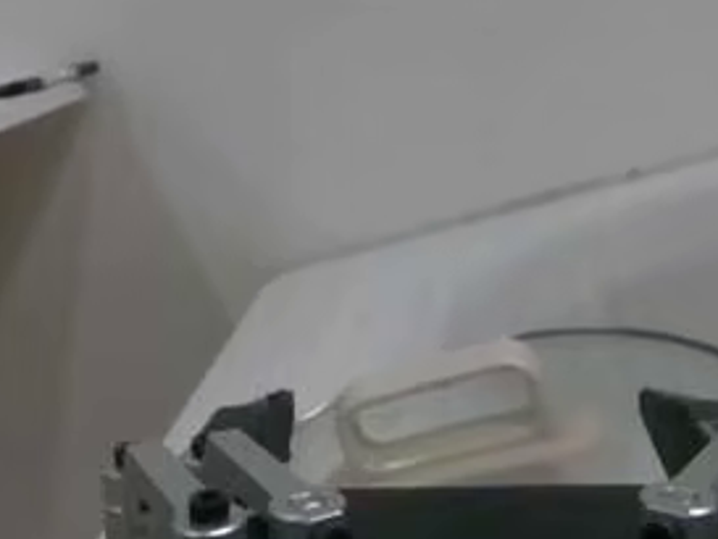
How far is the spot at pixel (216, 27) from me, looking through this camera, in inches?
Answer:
Roughly 27.8 inches
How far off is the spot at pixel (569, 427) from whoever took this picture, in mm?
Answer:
Roughly 351 millimeters
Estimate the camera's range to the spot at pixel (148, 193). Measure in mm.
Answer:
Roughly 773 millimeters
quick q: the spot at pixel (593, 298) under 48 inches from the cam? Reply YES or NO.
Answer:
YES
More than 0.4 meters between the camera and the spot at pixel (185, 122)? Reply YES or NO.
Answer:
YES
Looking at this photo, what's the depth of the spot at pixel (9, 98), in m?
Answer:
Roughly 0.680 meters
